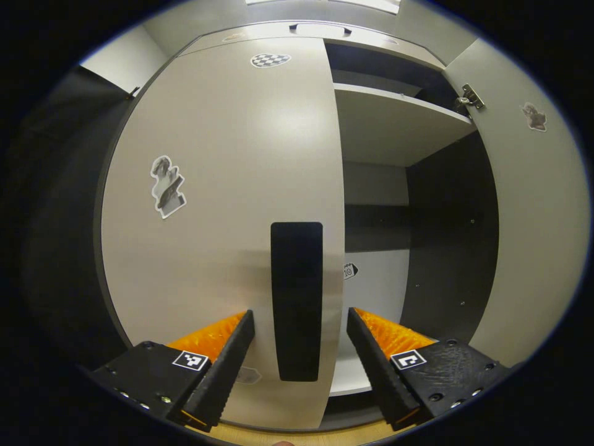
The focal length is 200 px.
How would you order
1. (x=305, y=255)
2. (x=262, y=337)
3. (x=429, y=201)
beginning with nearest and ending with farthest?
(x=305, y=255), (x=262, y=337), (x=429, y=201)

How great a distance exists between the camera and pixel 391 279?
43.2 centimetres

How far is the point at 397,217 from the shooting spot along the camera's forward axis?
431 mm

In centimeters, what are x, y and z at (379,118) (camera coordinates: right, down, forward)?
(11.7, -17.3, 23.1)

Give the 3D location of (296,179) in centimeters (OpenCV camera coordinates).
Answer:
(-0.1, -3.6, 14.2)

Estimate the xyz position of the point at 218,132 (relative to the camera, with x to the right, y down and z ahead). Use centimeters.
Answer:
(-6.8, -8.7, 14.3)

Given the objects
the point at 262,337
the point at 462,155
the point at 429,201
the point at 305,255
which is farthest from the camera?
the point at 429,201

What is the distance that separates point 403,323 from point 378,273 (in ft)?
0.605

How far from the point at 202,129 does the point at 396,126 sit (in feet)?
0.889

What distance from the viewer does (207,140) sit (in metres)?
0.143

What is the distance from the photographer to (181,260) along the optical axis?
137 mm

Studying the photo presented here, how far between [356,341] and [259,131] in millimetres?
195

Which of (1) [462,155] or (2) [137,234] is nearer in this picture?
(2) [137,234]

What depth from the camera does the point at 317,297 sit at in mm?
107

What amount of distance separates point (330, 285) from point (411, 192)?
0.406 meters

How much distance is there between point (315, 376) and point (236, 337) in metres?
0.069

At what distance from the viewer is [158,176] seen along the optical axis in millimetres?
139

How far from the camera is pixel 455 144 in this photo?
0.240 metres

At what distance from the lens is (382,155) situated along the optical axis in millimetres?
377

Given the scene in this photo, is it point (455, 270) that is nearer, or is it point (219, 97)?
point (219, 97)

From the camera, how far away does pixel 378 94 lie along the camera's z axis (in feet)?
0.580

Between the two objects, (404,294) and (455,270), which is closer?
(455,270)

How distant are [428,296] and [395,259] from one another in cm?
13.6
